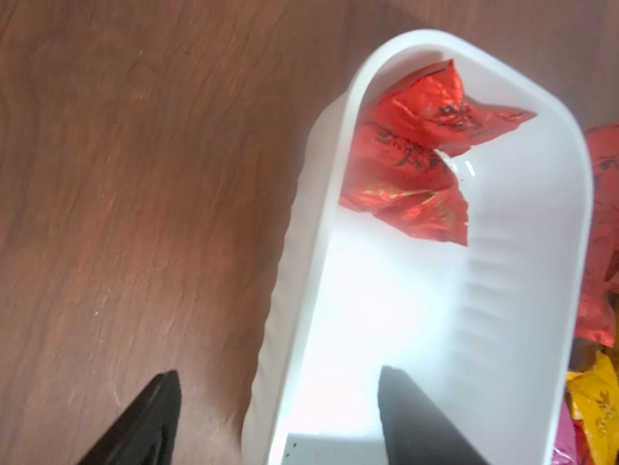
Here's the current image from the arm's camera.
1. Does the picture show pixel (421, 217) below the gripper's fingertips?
no
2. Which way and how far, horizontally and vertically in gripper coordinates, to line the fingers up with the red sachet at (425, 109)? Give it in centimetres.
right by 7.1; up by 5.3
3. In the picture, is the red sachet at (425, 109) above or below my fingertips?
above
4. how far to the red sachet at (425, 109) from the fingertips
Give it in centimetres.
13.2
